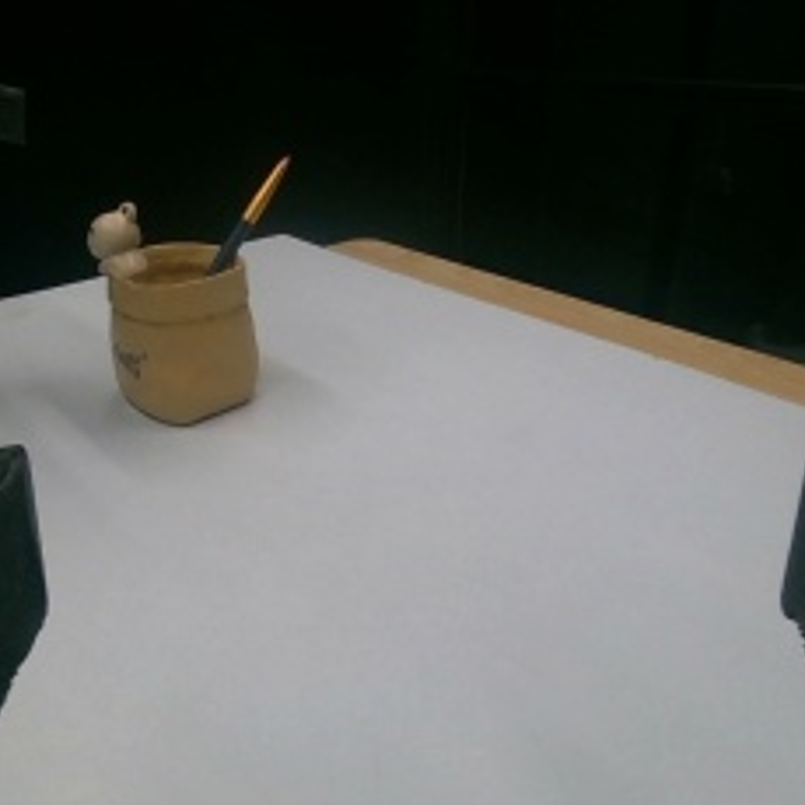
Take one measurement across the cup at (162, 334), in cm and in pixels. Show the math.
Actual span ~ 7.4 cm
Endpoints: (112, 337), (255, 329)
Span in pixels = sqrt((255 - 112)**2 + (337 - 329)**2) = 143 px
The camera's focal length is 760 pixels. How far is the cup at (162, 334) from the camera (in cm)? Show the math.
Distance = focal length * actual span / span in pixels = 760 * 7.4 / 143 = 39.3 cm
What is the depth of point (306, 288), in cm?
59.1
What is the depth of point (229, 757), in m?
0.222
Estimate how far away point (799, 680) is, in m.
0.241
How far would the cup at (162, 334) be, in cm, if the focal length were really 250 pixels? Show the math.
Distance = focal length * actual span / span in pixels = 250 * 7.4 / 143 = 12.9 cm
